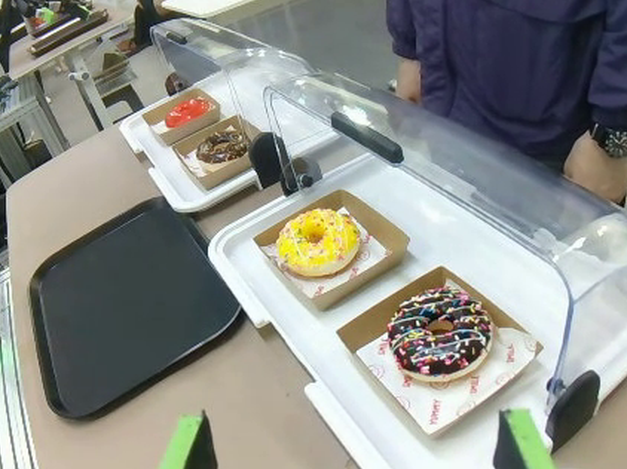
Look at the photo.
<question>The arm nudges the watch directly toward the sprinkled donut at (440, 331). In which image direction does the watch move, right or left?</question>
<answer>Left</answer>
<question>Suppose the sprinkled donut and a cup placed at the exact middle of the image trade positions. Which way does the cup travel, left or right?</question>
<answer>Right</answer>
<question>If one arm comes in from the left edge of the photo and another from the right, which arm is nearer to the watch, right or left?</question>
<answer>Right</answer>
